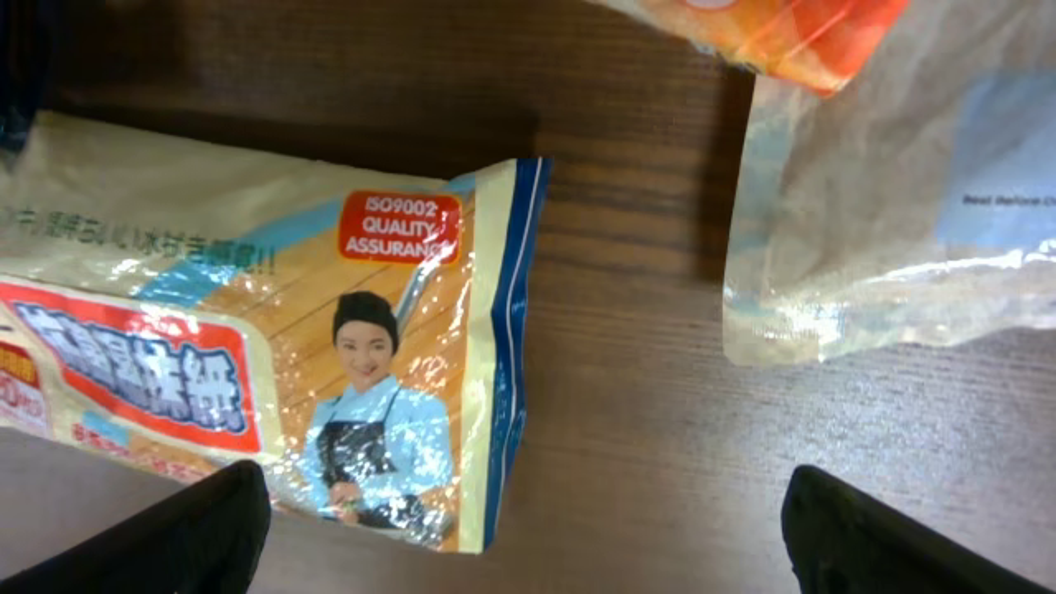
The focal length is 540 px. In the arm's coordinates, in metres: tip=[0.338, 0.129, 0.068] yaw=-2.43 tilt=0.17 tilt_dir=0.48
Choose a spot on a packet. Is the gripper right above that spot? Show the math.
Packet: pixel (261, 302)
Where the gripper would land: (565, 315)
Offset right in the image: about -0.074 m
Offset up in the image: about 0.015 m
Image right, in the arm's axes = (cos(yaw), sin(yaw)) = (cos(-2.43), sin(-2.43)) = (-0.757, -0.653)
Image up, in the arm's axes = (-sin(yaw), cos(yaw)) = (0.653, -0.757)
Move = offset right * image right + offset up * image up = -0.074 * (-0.757, -0.653) + 0.015 * (0.653, -0.757) = (0.066, 0.037) m
Target = tip + move = (0.338, 0.129) + (0.066, 0.037) = (0.404, 0.166) m
Length of the move = sqrt(0.066^2 + 0.037^2) = 0.076 m
Lined up (within 0.02 m)? 0.076 >= 0.02, so no
